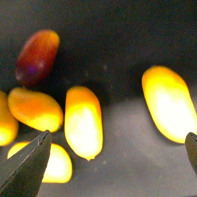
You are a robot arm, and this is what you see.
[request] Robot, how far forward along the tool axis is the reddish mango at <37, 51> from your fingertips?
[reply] ~228mm
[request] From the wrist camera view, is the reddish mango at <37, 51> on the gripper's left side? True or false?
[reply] true
